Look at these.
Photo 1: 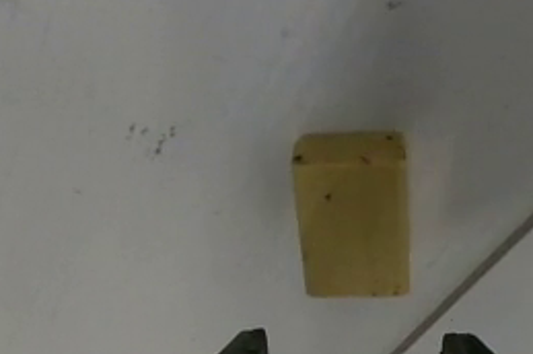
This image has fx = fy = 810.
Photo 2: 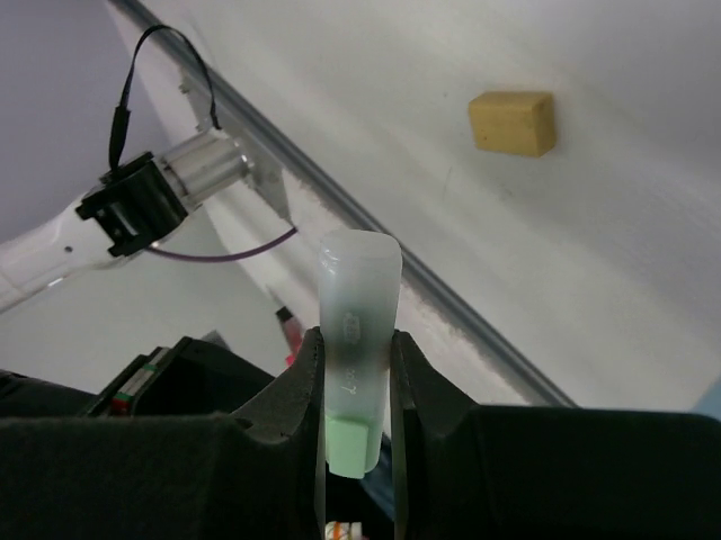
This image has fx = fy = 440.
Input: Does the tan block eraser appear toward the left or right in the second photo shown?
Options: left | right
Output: right
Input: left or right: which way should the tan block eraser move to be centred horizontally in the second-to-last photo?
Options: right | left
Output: left
